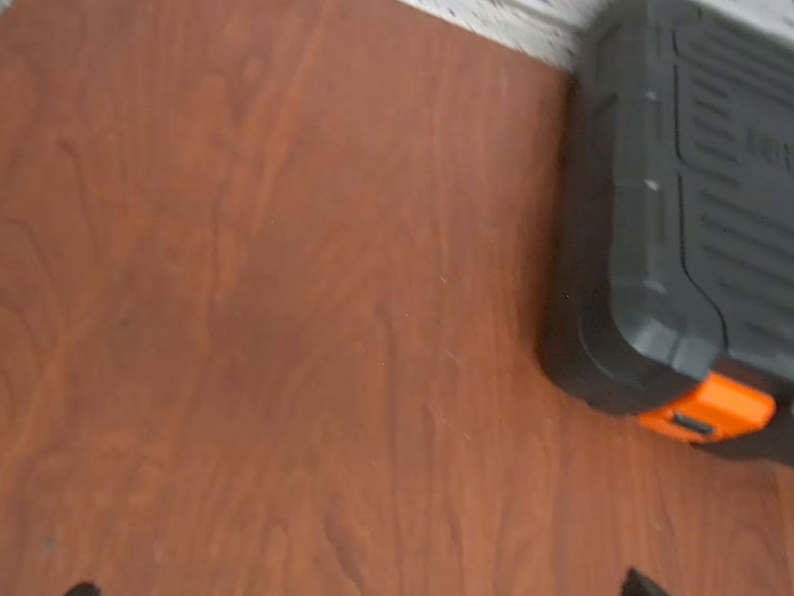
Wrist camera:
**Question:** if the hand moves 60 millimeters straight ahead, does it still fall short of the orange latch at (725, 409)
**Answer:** yes

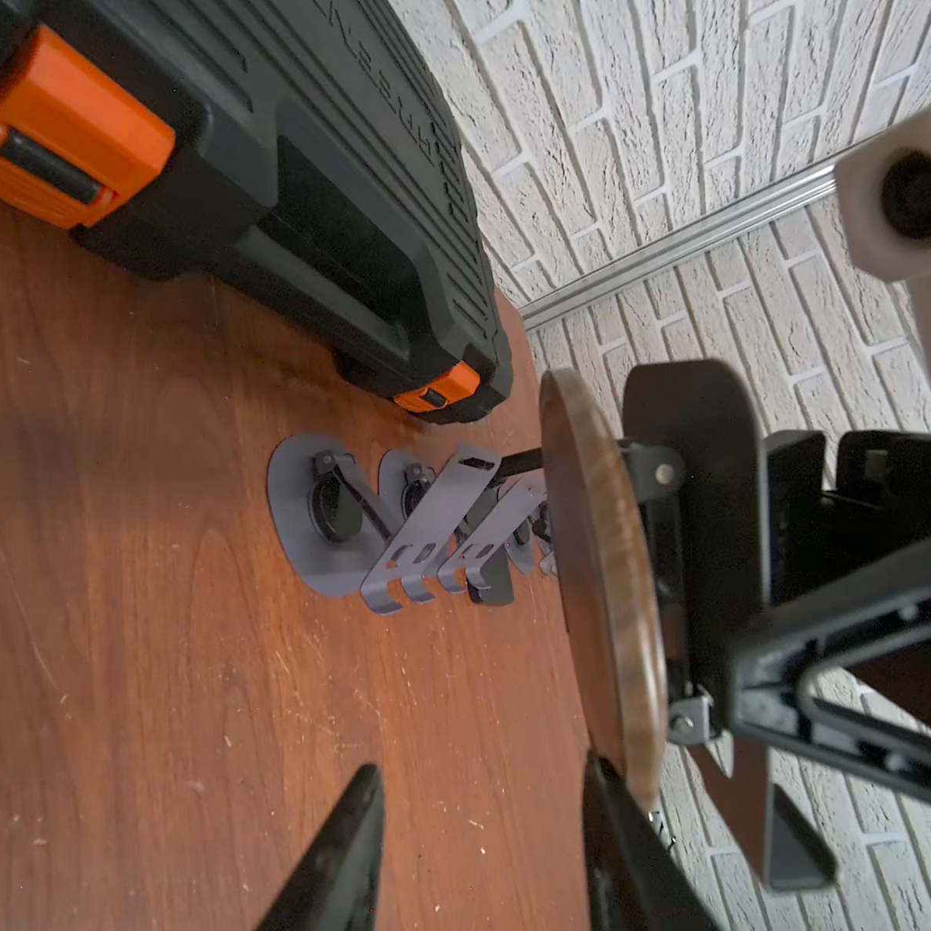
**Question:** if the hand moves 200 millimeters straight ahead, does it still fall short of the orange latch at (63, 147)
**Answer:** no

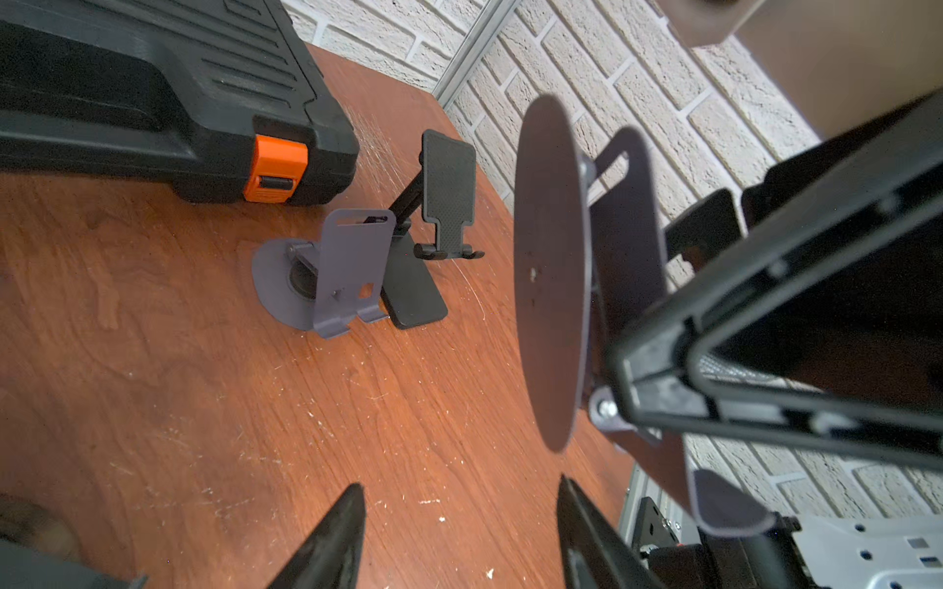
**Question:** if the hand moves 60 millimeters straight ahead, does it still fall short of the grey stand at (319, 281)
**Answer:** yes

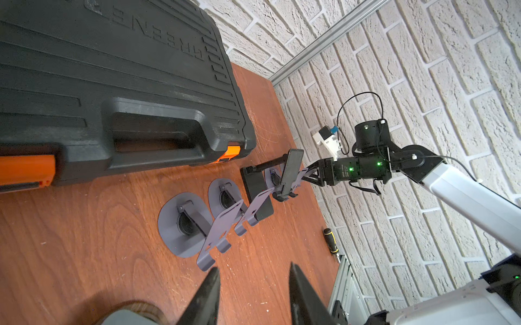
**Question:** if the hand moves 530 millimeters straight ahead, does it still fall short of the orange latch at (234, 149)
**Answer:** no

